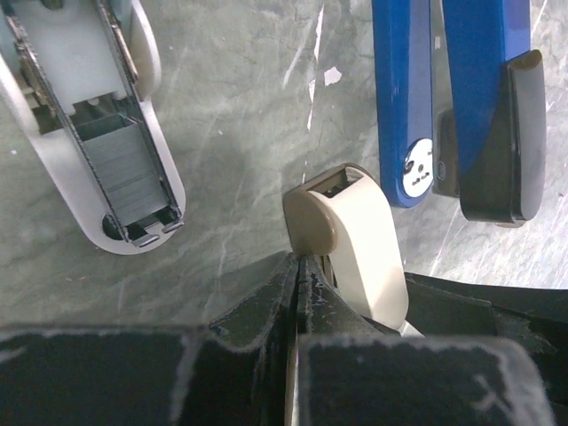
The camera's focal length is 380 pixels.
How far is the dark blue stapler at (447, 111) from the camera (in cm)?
14.1
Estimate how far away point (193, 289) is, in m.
0.13
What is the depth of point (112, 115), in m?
0.08
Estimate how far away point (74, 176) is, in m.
0.09
